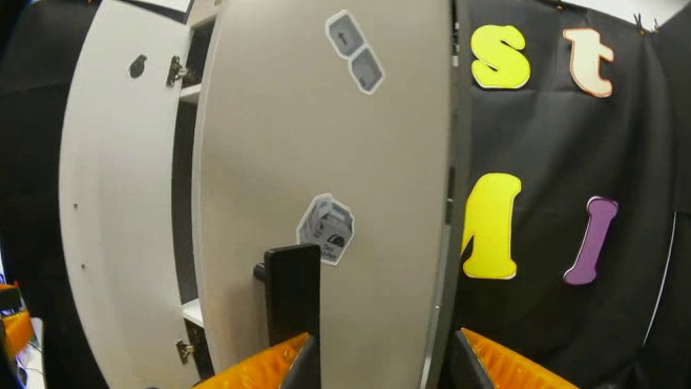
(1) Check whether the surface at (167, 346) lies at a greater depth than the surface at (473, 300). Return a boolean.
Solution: false
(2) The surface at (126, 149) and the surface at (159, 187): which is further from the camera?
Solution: the surface at (159, 187)
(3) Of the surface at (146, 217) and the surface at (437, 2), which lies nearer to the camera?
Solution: the surface at (437, 2)
